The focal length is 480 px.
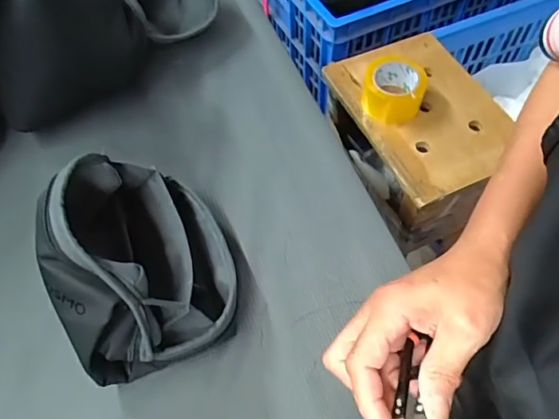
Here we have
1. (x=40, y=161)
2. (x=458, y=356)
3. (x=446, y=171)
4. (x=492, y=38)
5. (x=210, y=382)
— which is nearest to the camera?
(x=458, y=356)

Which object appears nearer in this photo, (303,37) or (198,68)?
(198,68)

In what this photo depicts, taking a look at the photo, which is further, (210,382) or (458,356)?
(210,382)

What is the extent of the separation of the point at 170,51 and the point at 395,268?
35.9 cm

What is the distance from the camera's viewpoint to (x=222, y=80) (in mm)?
563

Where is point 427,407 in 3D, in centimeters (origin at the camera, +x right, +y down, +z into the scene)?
(7.5, 10.1, 24.1)

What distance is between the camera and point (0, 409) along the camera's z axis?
403 millimetres

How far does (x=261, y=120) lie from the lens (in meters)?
0.546

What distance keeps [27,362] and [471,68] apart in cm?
116.8

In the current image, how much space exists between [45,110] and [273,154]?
240 millimetres

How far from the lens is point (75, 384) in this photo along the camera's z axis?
1.335 feet

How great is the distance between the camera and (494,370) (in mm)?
268

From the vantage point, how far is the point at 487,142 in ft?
2.689

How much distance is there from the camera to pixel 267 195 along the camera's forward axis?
1.635 feet

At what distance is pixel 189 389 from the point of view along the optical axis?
38.6cm

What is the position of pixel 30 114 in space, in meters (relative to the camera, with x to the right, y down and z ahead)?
(-0.256, -0.098, 0.499)

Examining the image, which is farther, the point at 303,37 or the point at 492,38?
the point at 303,37

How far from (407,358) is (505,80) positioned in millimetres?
1180

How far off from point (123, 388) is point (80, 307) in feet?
0.337

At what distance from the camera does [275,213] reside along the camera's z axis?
482mm

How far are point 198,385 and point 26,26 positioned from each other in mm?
344

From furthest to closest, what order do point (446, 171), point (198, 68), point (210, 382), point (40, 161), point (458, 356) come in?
1. point (446, 171)
2. point (198, 68)
3. point (40, 161)
4. point (210, 382)
5. point (458, 356)

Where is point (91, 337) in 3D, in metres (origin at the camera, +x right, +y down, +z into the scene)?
(-0.127, 0.086, 0.325)
